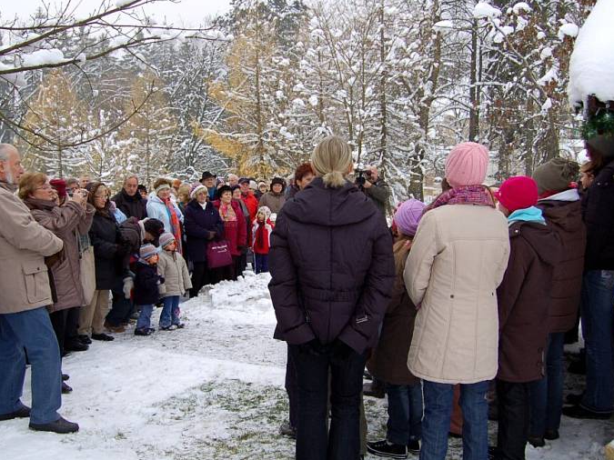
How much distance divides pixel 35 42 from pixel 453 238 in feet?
8.95

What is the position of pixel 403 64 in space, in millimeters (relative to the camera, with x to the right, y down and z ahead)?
(3261, -5611, 18057)

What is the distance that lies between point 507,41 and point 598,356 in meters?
9.86

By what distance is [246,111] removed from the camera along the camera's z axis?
23.6 meters

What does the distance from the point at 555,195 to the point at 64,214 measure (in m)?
4.11

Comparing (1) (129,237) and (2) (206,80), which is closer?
(1) (129,237)

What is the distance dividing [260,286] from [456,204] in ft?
20.4

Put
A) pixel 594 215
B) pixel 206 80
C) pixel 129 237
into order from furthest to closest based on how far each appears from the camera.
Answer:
pixel 206 80 → pixel 129 237 → pixel 594 215

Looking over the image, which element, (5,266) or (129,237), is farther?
(129,237)

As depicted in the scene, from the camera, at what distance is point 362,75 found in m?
17.8

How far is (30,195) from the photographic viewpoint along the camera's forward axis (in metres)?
4.86

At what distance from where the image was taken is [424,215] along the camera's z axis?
3.25 metres

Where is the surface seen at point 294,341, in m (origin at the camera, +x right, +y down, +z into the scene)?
(-0.07, 0.63, 3.05)

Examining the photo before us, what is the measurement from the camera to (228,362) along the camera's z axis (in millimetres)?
5892

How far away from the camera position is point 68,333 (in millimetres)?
6247

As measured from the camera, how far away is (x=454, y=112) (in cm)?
2203

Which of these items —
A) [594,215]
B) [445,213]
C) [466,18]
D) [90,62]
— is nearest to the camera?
[445,213]

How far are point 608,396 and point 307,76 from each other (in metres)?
17.4

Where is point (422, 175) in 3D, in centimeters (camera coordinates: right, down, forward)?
(421, -200, 1945)

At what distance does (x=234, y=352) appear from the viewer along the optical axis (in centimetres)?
634

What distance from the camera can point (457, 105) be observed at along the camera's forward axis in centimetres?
2030

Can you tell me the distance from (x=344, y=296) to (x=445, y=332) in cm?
63
